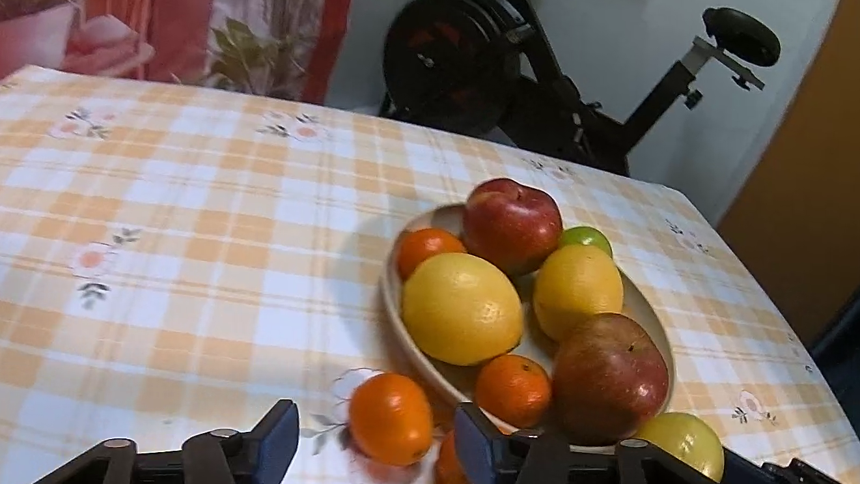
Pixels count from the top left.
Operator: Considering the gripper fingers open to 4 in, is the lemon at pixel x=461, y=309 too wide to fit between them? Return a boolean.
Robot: false
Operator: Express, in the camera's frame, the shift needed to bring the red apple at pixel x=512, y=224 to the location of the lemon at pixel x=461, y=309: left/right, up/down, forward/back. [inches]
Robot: left 1.6 in; down 1.9 in; back 2.1 in
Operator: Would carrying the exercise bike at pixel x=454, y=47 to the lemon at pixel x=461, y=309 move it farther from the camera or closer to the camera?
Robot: closer
